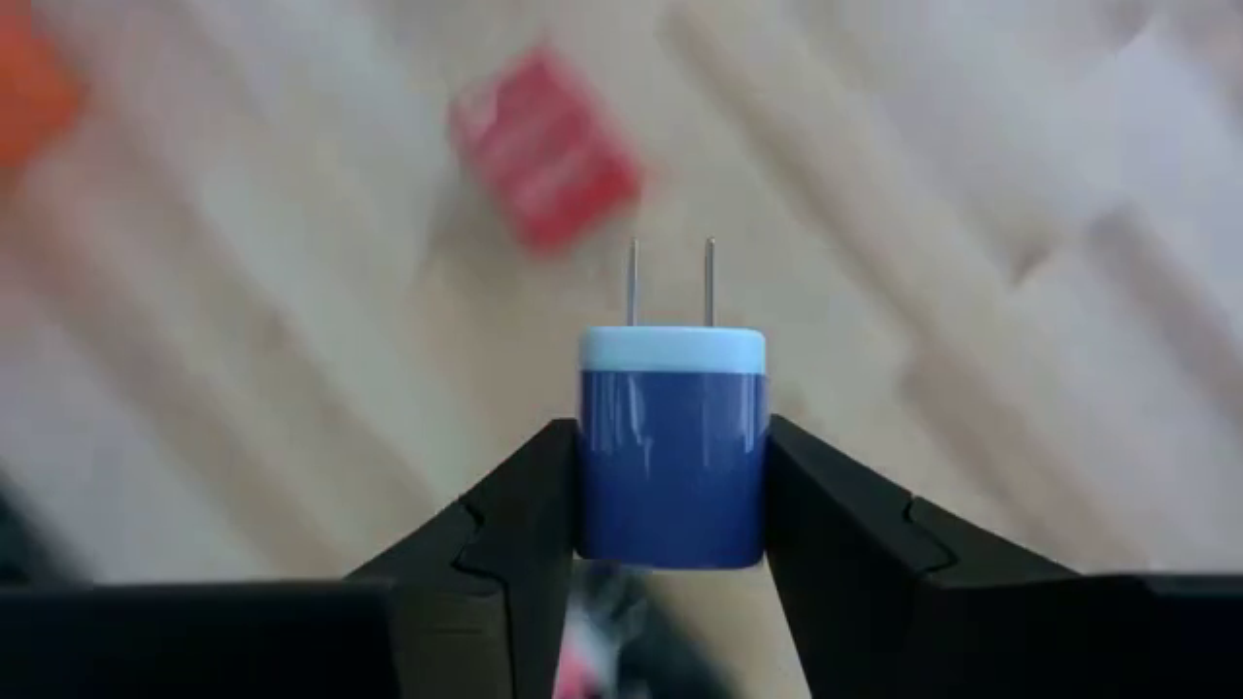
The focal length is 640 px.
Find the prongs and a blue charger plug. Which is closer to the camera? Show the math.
Prongs: pixel (709, 286), depth ≈ 23.4 cm
Blue charger plug: pixel (672, 457), depth ≈ 9.4 cm
Comparison: 9.4 < 23.4
Closer to the camera: blue charger plug
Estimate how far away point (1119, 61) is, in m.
0.223
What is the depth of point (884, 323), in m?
0.238
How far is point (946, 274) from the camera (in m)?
0.235
